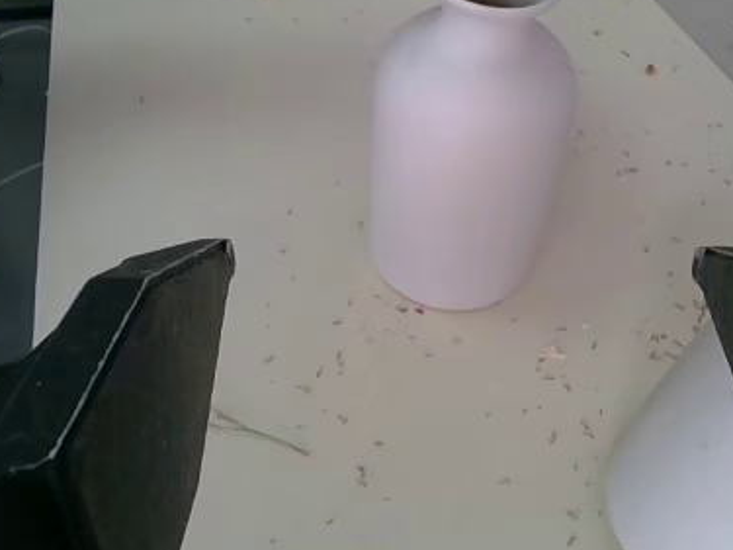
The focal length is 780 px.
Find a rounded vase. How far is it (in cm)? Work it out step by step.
Pixel: (472, 151)
Edges: (371, 126), (573, 133)
Apparent size = √((573 - 371)² + (133 - 126)²) = 202 px
Physical size ≈ 7.6 cm
Distance = focal length · physical size / apparent size = 780 · 7.6 / 202 = 29.3 cm
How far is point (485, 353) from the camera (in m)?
0.322
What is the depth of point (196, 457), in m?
0.089
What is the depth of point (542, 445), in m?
0.294
